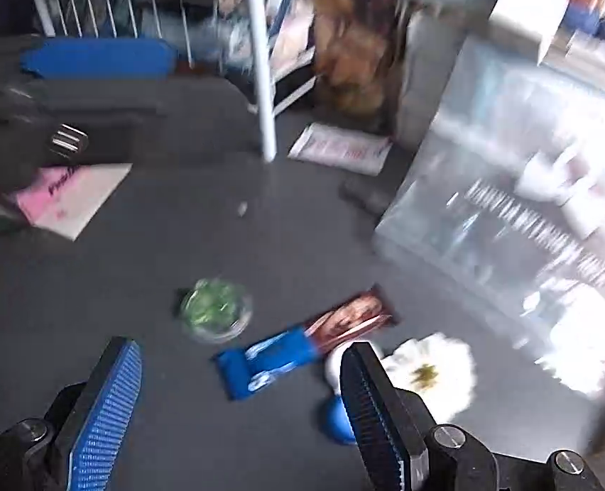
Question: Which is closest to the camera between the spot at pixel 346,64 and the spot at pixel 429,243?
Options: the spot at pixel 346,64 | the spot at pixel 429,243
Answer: the spot at pixel 429,243

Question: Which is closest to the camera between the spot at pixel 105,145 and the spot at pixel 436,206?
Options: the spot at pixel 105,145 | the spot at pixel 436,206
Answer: the spot at pixel 105,145

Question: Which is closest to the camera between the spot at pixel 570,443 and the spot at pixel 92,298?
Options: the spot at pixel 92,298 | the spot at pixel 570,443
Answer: the spot at pixel 570,443

